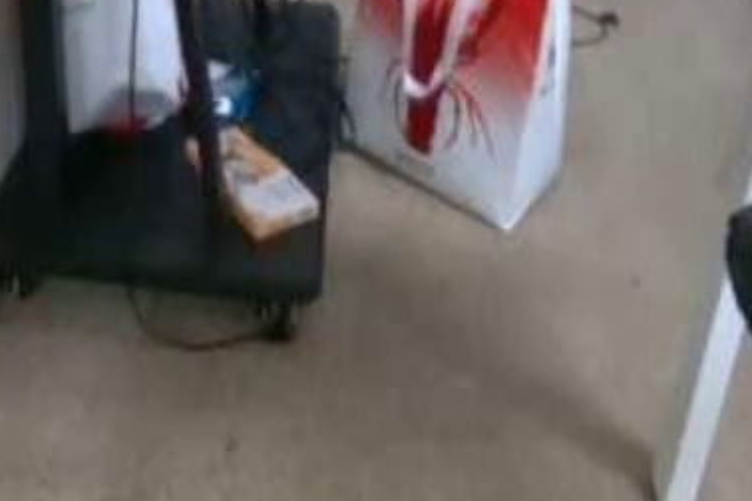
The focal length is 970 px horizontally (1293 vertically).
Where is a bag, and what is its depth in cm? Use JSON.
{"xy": [458, 48], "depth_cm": 135.4}
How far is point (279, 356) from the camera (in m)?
1.146
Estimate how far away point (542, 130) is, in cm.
135.8
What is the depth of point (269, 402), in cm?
109.2
